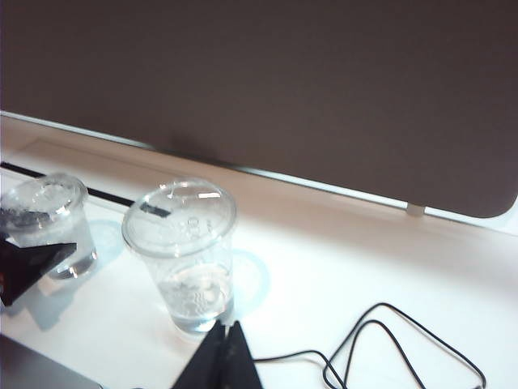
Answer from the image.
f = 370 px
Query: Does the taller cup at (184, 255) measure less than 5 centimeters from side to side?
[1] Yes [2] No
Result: 2
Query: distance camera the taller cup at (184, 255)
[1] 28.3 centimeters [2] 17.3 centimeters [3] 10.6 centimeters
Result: 1
